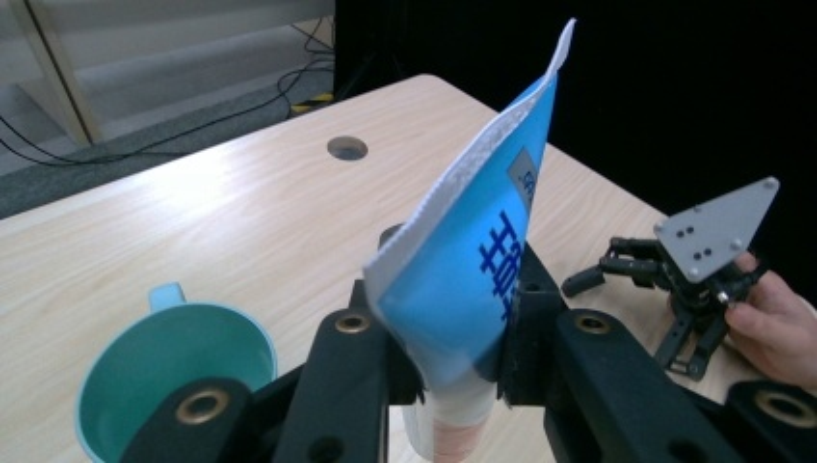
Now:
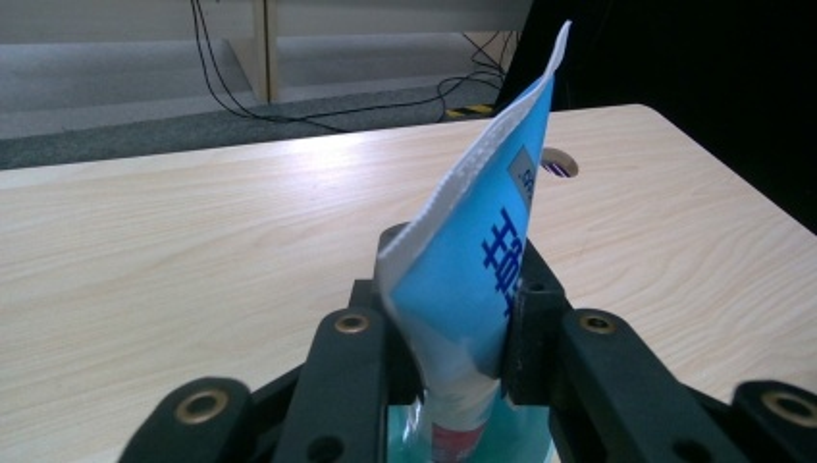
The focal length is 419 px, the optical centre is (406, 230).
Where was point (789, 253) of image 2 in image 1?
[546, 174]
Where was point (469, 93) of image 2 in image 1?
[310, 84]
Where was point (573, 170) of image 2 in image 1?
[364, 151]
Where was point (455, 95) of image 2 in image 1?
[297, 89]
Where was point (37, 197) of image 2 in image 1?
out of view
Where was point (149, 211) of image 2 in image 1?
out of view
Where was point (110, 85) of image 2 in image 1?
out of view
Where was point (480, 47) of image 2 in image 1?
[311, 35]
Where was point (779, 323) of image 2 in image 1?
[537, 233]
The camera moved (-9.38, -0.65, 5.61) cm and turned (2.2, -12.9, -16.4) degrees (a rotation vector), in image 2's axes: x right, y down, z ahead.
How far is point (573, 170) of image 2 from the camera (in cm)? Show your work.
In image 1: (364, 151)
Lens distortion: small
Corrected for the turn = (364, 151) rotated by (-2.2, 12.9, 16.4) degrees = (479, 172)
Disparity in x = 479 - 573 = -94 px
Pixels from centre = 479 - 406 = 73 px
Depth = (focal length · move right - pixels from centre · move ahead) / disparity = (419 · (-9.38) - 73 · 5.61) / (-94) = (-3930.22 - 409.53) / (-94) = -4339.75 / (-94) = 46.2 cm
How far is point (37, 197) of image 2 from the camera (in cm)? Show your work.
In image 1: out of view, so can't triangulate
Depth by eye ≈ 28.8 cm
